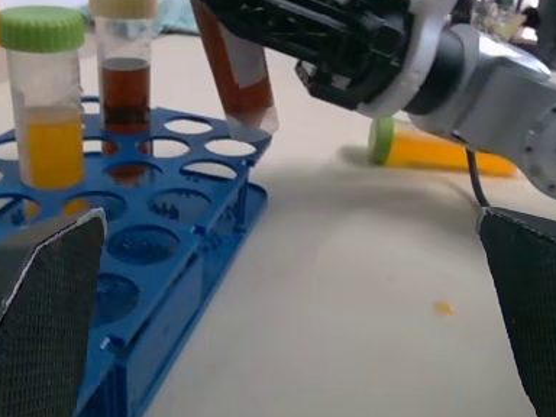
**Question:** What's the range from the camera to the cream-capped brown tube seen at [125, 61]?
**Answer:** approximately 29 centimetres

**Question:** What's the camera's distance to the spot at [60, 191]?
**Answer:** approximately 24 centimetres

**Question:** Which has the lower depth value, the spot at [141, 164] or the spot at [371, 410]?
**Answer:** the spot at [371, 410]

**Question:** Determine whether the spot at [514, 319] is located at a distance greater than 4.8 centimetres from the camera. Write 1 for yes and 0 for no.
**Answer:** 1

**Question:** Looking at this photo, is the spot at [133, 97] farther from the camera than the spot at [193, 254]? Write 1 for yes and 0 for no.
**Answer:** 1

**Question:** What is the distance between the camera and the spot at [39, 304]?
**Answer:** approximately 7 centimetres

